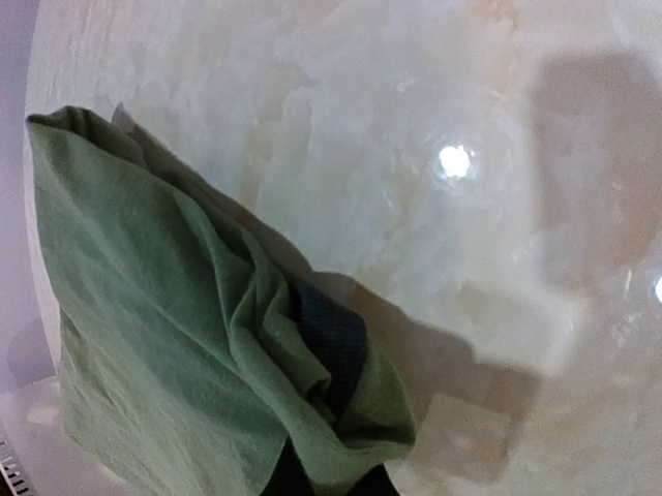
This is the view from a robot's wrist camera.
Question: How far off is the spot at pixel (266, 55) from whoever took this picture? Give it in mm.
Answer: 100 mm

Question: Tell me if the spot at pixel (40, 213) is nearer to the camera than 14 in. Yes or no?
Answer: yes

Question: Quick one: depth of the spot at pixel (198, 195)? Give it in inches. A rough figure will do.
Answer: 5 in

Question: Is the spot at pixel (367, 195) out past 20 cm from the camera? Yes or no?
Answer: no

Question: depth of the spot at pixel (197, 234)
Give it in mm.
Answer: 112 mm

